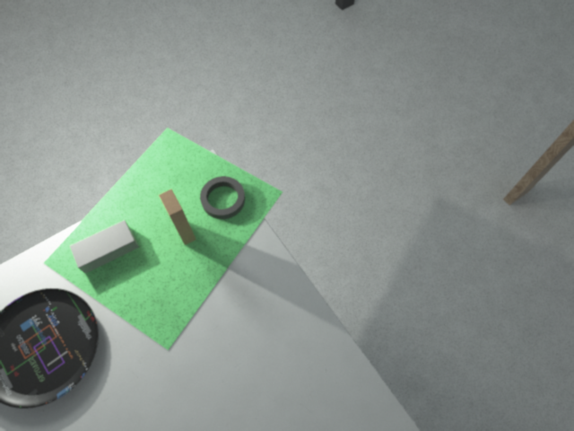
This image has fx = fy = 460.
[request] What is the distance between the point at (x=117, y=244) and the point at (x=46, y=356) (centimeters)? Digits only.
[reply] 27.0
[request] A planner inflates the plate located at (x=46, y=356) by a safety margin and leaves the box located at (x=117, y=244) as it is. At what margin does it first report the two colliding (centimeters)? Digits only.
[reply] 4.9
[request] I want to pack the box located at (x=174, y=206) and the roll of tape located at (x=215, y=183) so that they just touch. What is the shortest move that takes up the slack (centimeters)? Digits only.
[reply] 5.0
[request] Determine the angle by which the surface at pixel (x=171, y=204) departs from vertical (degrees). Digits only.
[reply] 90
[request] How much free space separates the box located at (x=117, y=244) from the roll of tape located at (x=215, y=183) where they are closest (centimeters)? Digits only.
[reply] 17.3
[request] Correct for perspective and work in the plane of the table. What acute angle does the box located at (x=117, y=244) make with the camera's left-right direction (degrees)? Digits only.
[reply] 30
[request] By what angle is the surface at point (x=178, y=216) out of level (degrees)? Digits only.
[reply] 89
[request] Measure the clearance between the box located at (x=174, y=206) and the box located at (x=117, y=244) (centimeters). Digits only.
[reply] 9.3
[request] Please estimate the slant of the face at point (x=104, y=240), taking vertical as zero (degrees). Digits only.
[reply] 90
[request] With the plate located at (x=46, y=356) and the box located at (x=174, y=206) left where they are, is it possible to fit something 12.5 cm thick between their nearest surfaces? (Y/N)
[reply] Y
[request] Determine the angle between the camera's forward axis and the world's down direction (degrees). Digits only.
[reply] 26
